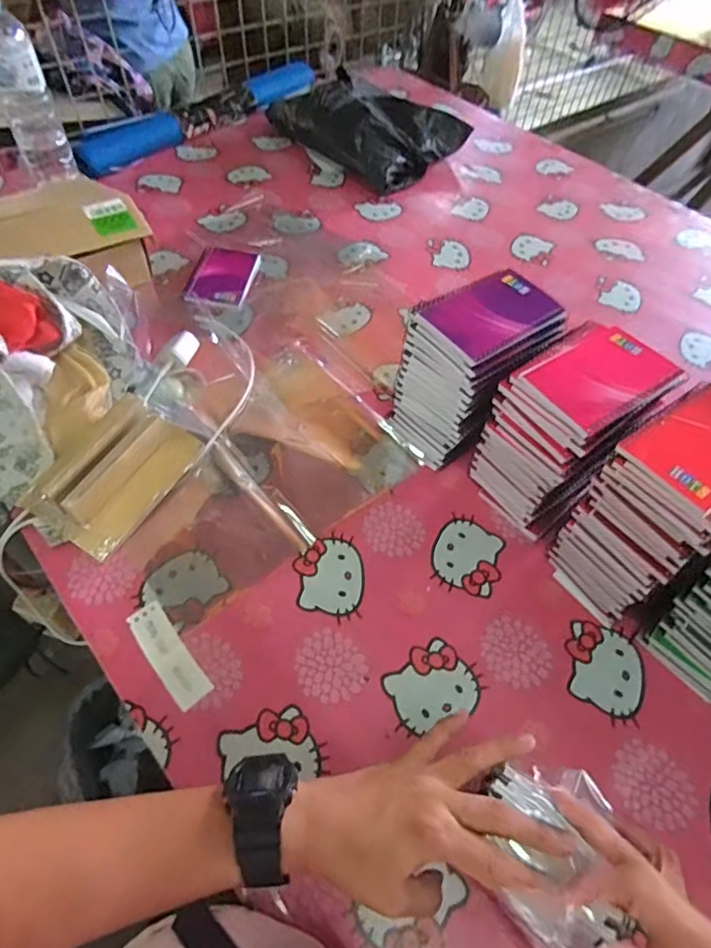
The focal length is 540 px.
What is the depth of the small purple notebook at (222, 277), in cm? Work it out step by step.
Edge pixels: (189, 277), (255, 277)
Physical size ≈ 10.0 cm
Size in the image = 255 - 189 = 66 px
Distance from the camera = focal length × physical size / size in the image = 540 × 10.0 / 66 = 81.8 cm
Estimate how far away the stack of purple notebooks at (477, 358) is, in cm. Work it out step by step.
Edge pixels: (523, 276), (396, 433)
Physical size ≈ 22.2 cm
Size in the image = √((523 - 396)² + (433 - 276)²) = 202 px
Distance from the camera = focal length × physical size / size in the image = 540 × 22.2 / 202 = 59.3 cm
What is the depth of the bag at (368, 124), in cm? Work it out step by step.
Edge pixels: (267, 109), (471, 131)
Physical size ≈ 40.2 cm
Size in the image = √((471 - 267)² + (131 - 109)²) = 205 px
Distance from the camera = focal length × physical size / size in the image = 540 × 40.2 / 205 = 105.9 cm
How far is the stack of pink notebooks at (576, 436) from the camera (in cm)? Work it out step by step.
Edge pixels: (633, 336), (489, 500)
Physical size ≈ 22.4 cm
Size in the image = √((633 - 489)² + (500 - 336)²) = 218 px
Distance from the camera = focal length × physical size / size in the image = 540 × 22.4 / 218 = 55.5 cm
